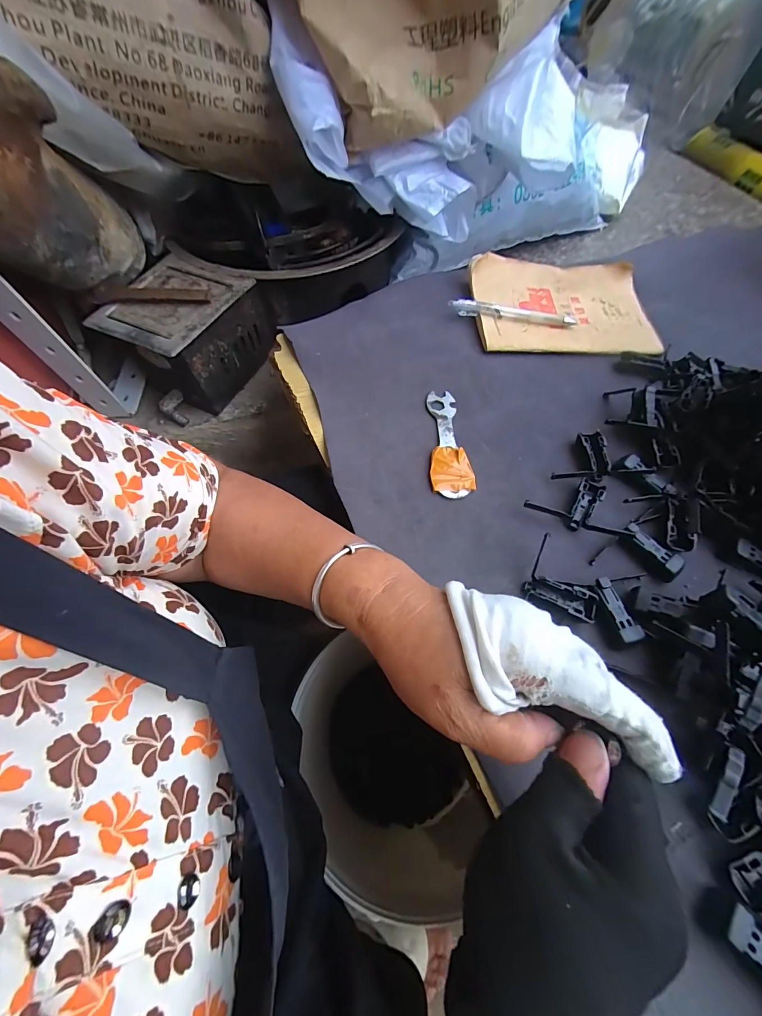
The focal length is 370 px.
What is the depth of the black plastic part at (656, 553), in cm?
29.7
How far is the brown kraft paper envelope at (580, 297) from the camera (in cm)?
44.8
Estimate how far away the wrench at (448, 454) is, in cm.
35.0
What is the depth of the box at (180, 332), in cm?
46.8
